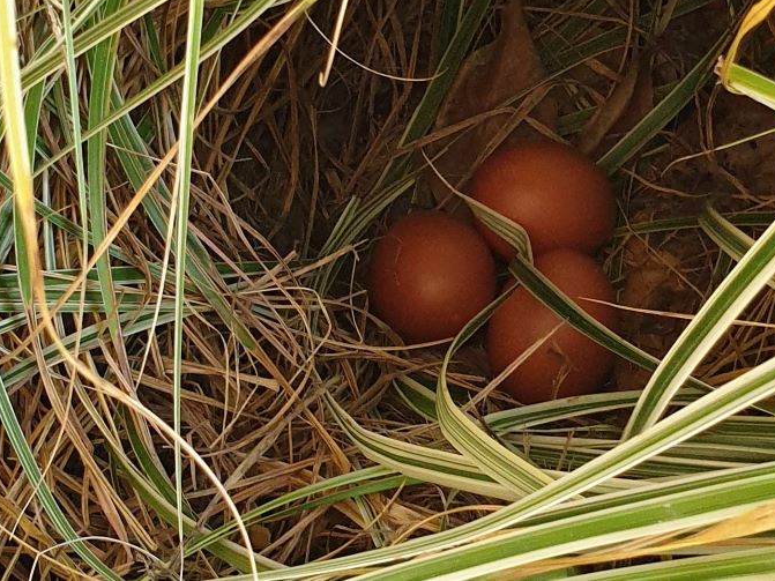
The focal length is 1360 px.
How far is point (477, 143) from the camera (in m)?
0.513
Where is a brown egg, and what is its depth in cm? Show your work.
Pixel: (564, 344)
Edges: (523, 401), (587, 255)
Size in pixels = √((587 − 523)² + (401 − 255)²) = 159 px
True size ≈ 5.3 cm
Depth = focal length × true size ÷ size in pixels = 1360 × 5.3 ÷ 159 = 45.3 cm
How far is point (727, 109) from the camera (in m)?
0.497
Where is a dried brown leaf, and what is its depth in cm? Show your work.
Pixel: (492, 102)
Edges: (438, 199), (522, 7)
Size in pixels = √((522 − 438)² + (199 − 7)²) = 210 px
True size ≈ 7.9 cm
Depth = focal length × true size ÷ size in pixels = 1360 × 7.9 ÷ 210 = 51.2 cm
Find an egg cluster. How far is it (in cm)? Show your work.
Pixel: (463, 270)
Edges: (409, 341), (608, 190)
Size in pixels = √((608 − 409)² + (341 − 190)²) = 250 px
True size ≈ 8.6 cm
Depth = focal length × true size ÷ size in pixels = 1360 × 8.6 ÷ 250 = 46.8 cm
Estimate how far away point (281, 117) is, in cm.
48.9
